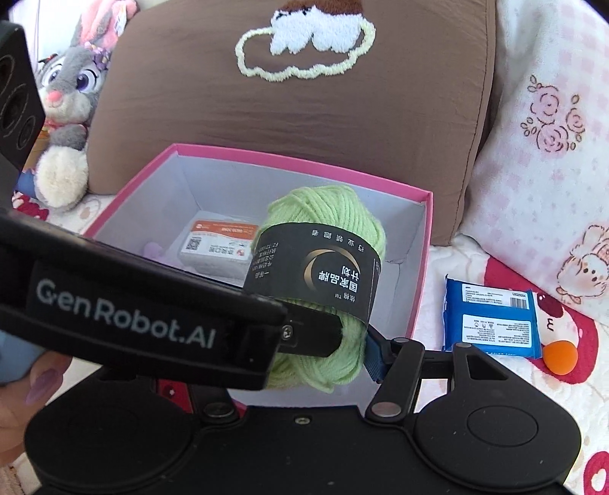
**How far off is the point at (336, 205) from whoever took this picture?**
The depth is 13.7 centimeters.

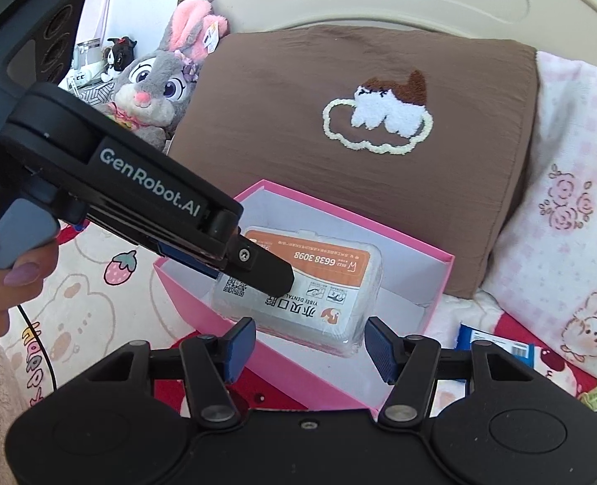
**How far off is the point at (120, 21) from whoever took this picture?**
The depth is 107.4 centimeters.

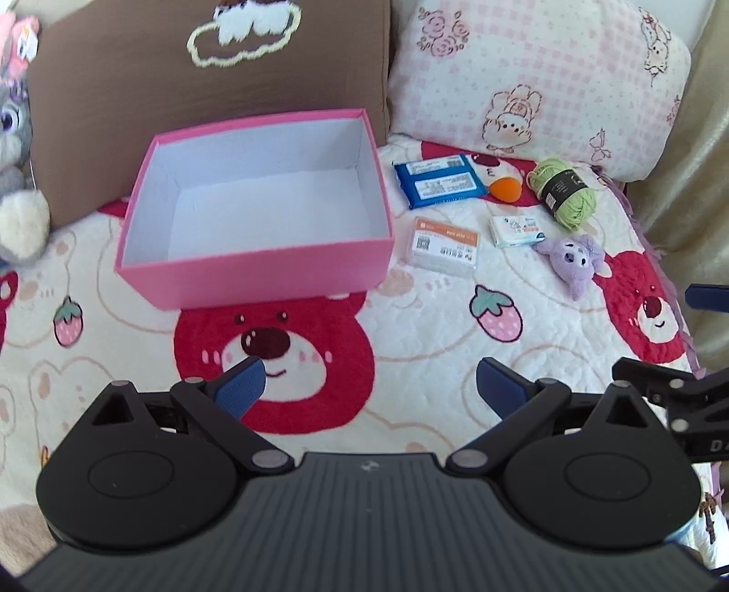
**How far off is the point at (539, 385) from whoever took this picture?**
The depth is 9.5 centimeters.

